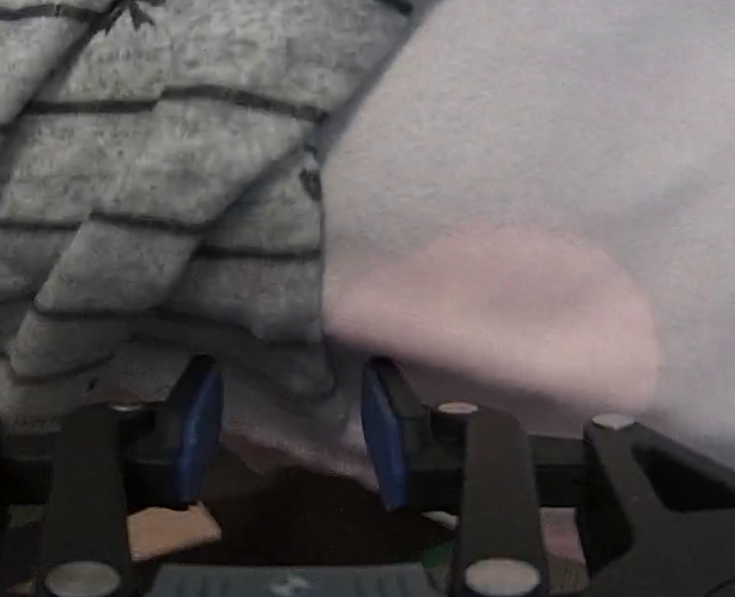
The distance from the lilac bed cover at (687, 94) to the spot at (286, 195) is 9.5 centimetres.
From the look of it, the lilac bed cover at (687, 94) is 15.0 centimetres from the camera.
In this image, the depth of the spot at (157, 450) is roughly 9.1 centimetres.
